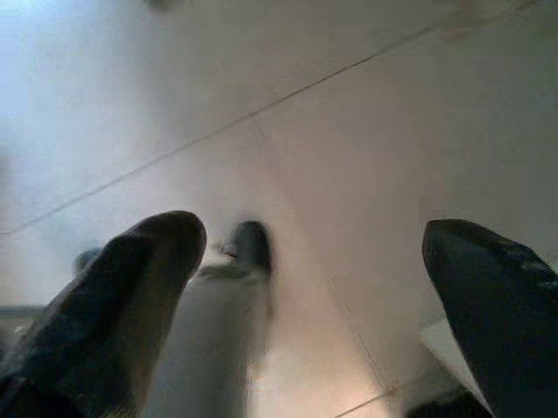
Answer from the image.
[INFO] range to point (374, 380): 65.0 cm.
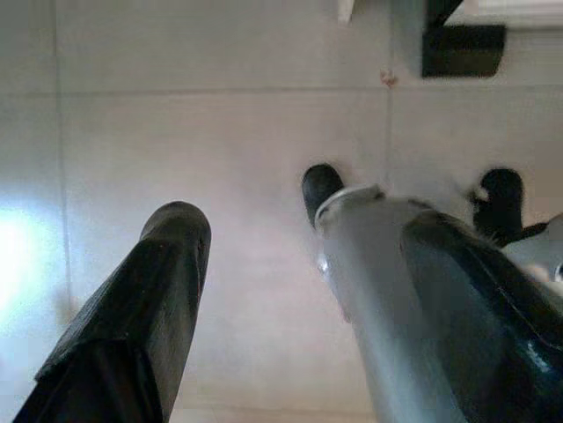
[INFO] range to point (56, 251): 61.3 cm.
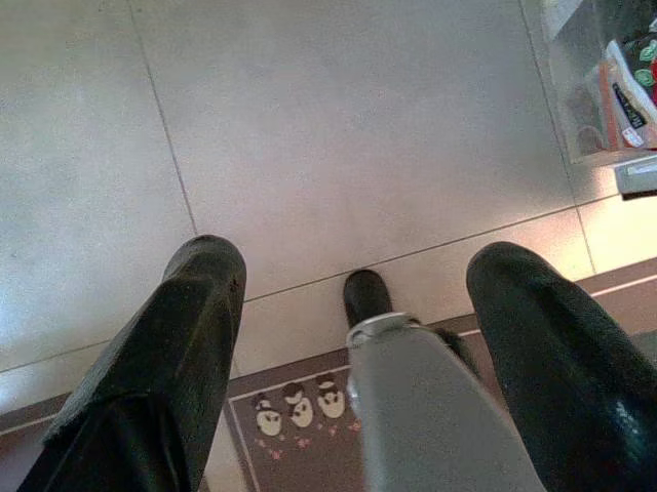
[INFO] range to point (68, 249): 64.0 cm.
